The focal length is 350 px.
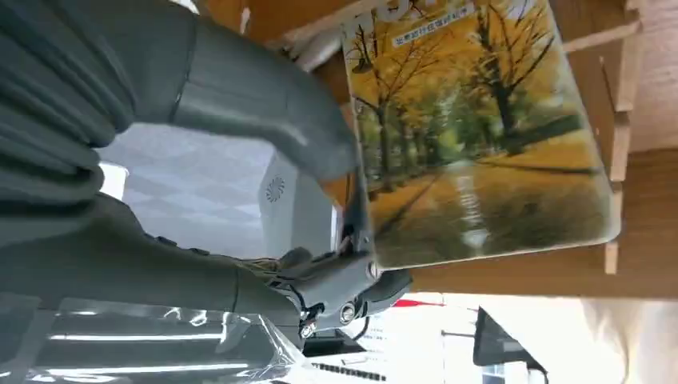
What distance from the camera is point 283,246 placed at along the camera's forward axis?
1.123 metres

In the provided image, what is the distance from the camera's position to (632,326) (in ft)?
1.524

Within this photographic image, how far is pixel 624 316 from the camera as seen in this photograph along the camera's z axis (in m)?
0.467

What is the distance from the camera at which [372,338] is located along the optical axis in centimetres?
538.2

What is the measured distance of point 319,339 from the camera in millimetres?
1083

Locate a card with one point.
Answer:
(472, 136)

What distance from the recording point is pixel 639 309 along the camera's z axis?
46.5 centimetres
